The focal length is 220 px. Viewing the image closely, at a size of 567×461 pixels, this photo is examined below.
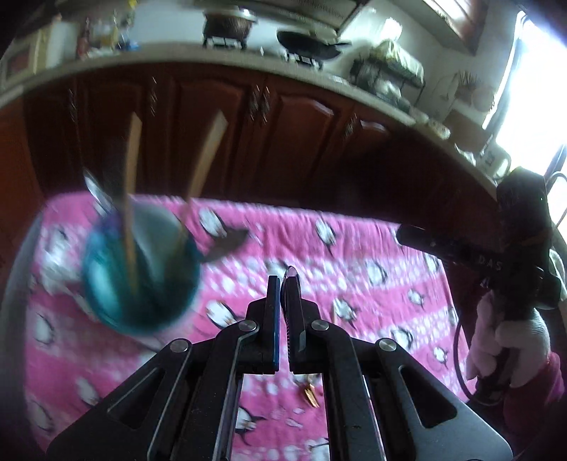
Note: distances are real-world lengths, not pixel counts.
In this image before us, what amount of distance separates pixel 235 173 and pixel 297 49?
672 millimetres

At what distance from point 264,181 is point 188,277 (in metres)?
0.88

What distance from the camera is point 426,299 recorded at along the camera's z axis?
0.38 metres

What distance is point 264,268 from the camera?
33.5 cm

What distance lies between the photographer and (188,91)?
62.6cm

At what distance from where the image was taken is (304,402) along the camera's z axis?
0.21 metres

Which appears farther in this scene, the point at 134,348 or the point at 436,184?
the point at 436,184

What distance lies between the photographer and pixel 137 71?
49.3 cm

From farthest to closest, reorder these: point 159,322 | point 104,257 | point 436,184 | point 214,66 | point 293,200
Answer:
point 293,200 → point 436,184 → point 214,66 → point 104,257 → point 159,322

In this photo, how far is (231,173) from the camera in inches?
37.15

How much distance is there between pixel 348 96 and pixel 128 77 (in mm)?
883

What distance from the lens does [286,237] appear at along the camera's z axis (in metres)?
0.35

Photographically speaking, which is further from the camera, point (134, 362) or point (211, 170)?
point (211, 170)

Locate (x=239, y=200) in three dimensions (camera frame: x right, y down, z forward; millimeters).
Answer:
(-207, -155, 1072)

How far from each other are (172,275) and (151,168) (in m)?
0.83

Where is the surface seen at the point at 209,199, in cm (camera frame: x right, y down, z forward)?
(-34.6, -15.8, 102.1)

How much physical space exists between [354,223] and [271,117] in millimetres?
609

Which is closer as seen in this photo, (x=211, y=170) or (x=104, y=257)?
(x=104, y=257)

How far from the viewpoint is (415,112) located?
3.551ft

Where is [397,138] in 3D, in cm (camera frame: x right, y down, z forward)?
(62.2, -49.7, 96.0)

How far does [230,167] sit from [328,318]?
794 mm

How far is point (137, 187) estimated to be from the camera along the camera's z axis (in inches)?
33.62

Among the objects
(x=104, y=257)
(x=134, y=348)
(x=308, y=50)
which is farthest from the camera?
(x=308, y=50)
